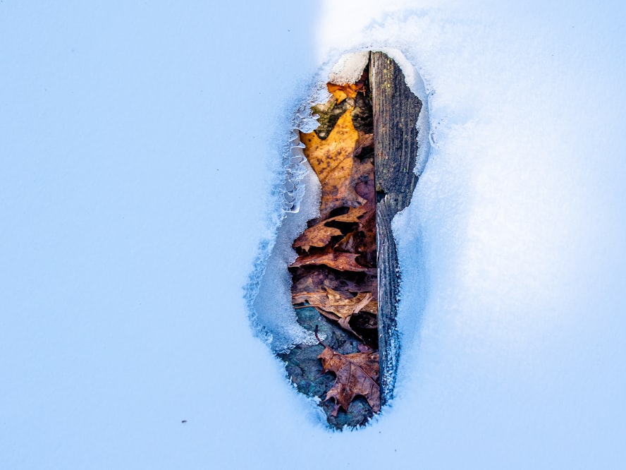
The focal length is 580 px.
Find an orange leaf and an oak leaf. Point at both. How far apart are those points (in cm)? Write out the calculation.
Orange leaf: at (352, 377), depth ≈ 49.0 cm
Oak leaf: at (336, 163), depth ≈ 56.6 cm
Offset across the image ≈ 19.1 cm
Depth offset = 56.6 - 49.0 = 7.6 cm
Straight-line distance = sqrt(offset across the image^2 + depth offset^2) = sqrt(19.1^2 + 7.6^2) = 20.6 cm
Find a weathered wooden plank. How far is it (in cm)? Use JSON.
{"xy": [392, 193], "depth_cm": 45.6}
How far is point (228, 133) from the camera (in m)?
0.431
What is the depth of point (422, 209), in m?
0.436
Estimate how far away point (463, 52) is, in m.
0.431
